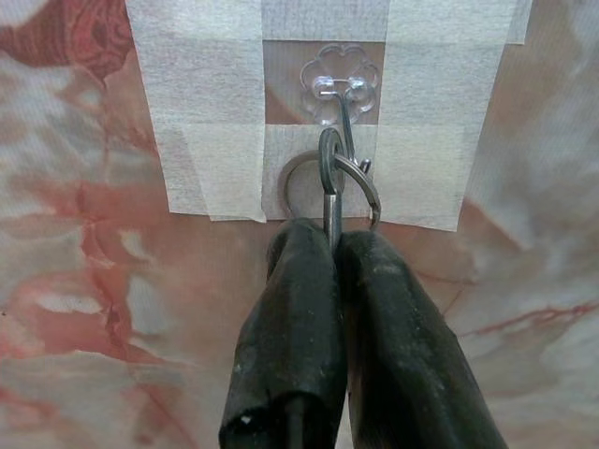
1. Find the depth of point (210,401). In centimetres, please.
20.4 centimetres
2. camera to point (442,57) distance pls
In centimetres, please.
10.6 centimetres
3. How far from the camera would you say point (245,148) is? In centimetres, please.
11.9 centimetres
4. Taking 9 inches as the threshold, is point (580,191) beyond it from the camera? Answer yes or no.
no
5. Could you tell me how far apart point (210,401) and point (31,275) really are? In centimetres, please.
11.2 centimetres
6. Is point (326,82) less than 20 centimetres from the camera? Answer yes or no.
yes
